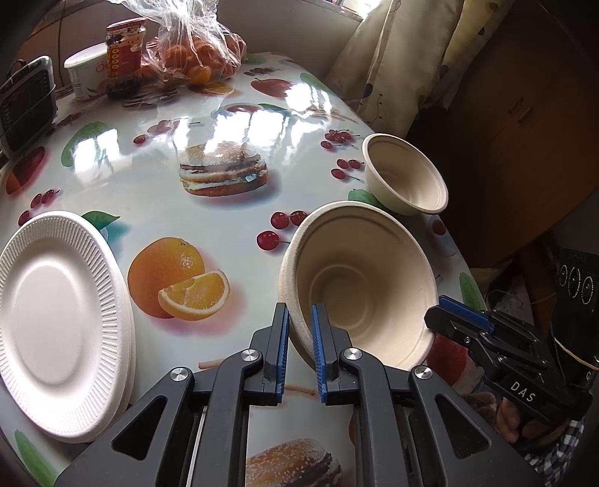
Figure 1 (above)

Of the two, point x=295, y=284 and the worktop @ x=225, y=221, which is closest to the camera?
Point x=295, y=284
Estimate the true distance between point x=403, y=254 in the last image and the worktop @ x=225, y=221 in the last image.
15.6 centimetres
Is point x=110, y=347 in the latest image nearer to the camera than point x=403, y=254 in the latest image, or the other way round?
Point x=110, y=347 in the latest image
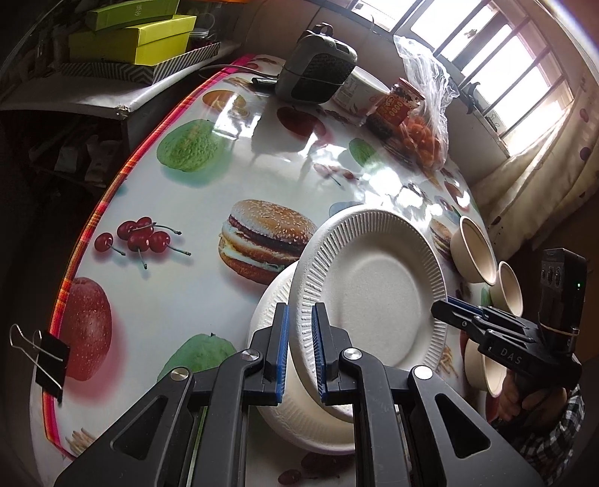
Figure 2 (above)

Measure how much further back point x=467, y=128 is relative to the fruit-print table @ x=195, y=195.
35.8 centimetres
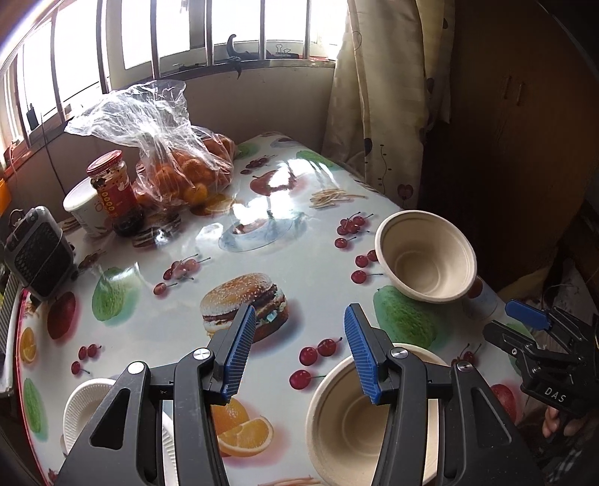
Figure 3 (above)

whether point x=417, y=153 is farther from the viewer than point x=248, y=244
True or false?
True
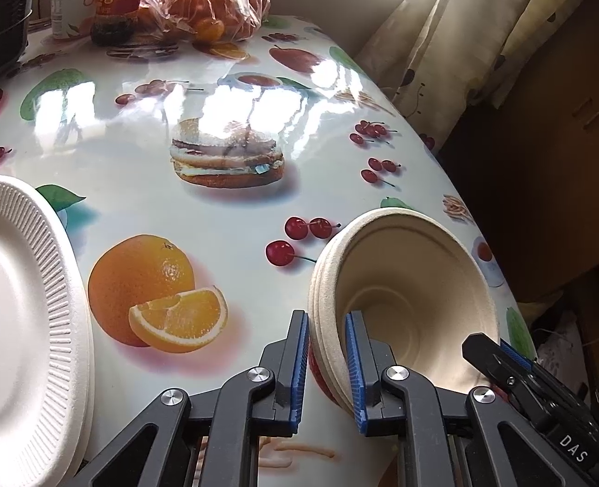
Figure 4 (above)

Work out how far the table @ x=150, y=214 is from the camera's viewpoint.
16.1 centimetres
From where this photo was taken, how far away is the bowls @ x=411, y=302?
18.5 centimetres
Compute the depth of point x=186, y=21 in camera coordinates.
25.6 centimetres
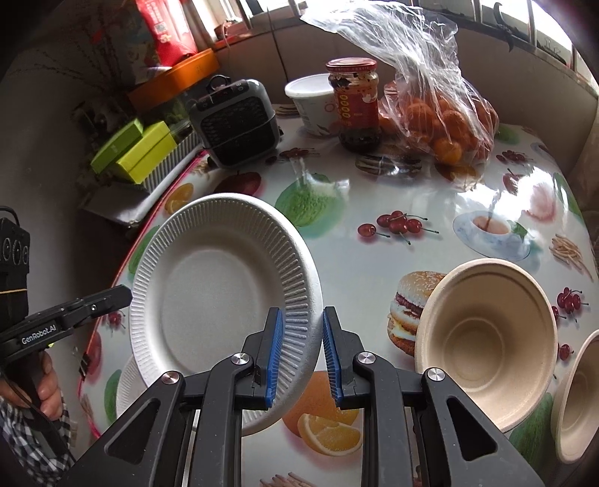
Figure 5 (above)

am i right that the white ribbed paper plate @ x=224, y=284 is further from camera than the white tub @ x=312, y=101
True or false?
False
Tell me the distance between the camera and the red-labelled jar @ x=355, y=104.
24.2 centimetres
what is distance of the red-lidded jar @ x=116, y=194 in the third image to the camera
25.8 centimetres
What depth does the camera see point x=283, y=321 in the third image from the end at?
23.2 centimetres
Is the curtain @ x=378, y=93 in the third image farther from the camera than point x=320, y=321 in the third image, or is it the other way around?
The curtain @ x=378, y=93 in the third image
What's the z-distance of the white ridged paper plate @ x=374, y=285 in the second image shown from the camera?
17.7 centimetres
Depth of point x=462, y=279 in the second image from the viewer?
32.2 centimetres
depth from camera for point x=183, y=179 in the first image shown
19.6 centimetres
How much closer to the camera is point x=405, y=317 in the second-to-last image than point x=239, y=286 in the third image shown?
7.5 centimetres
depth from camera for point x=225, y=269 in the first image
17.5 centimetres
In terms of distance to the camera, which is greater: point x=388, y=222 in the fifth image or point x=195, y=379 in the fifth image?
Point x=388, y=222 in the fifth image
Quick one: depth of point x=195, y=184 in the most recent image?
37.0 centimetres
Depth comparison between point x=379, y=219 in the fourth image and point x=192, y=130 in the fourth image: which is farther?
Point x=192, y=130 in the fourth image
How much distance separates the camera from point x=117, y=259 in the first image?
14.3 centimetres
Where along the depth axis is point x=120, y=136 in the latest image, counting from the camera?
35.3 centimetres
